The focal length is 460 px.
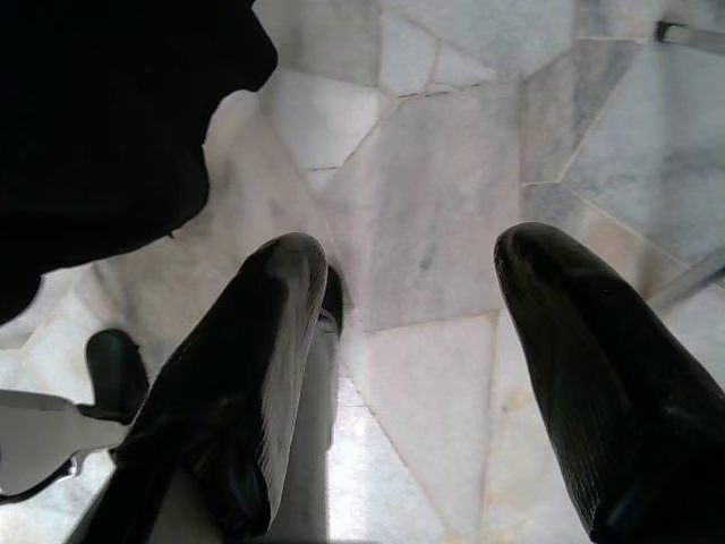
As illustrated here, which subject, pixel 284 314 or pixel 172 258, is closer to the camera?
pixel 284 314

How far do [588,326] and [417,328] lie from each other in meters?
0.593

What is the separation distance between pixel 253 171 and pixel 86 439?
1.251 ft

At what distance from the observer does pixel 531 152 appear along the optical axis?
65.0 centimetres

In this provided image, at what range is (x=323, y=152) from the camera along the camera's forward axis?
63.9 cm

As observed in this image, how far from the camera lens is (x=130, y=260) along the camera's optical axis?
0.631 meters

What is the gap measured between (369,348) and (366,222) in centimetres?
17.9

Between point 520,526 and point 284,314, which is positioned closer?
point 284,314

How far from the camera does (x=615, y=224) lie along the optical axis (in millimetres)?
659

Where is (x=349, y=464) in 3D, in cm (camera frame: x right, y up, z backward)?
(-1.7, -29.1, -65.4)

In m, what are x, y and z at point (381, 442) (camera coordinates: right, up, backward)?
(0.029, -0.260, -0.654)

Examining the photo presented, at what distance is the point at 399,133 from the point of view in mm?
643

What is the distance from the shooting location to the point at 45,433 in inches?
16.42

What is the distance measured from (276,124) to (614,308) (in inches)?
24.57

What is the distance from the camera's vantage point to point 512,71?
646 millimetres

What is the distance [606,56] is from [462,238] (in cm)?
33.6

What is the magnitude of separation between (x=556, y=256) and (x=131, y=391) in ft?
2.168

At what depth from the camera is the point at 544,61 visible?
648 millimetres

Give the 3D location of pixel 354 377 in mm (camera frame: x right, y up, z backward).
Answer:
(-10, -164, -649)

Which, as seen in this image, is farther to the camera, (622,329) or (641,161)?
(641,161)

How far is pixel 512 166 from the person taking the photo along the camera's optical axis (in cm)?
65.0
